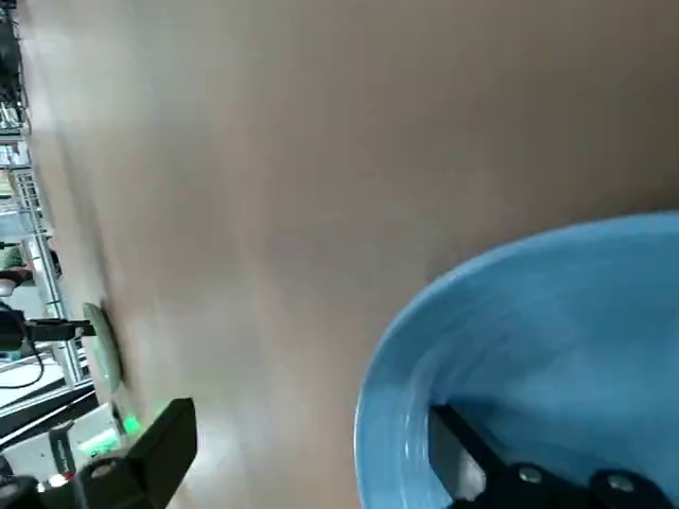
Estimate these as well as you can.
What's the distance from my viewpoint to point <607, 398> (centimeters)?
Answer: approximately 10.2 cm
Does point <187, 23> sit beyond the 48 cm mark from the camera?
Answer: no
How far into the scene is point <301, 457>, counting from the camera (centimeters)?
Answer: approximately 24.2 cm
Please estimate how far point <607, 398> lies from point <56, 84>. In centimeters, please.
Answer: approximately 85.4 cm
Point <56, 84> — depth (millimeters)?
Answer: approximately 679 mm
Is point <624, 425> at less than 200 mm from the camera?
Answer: yes
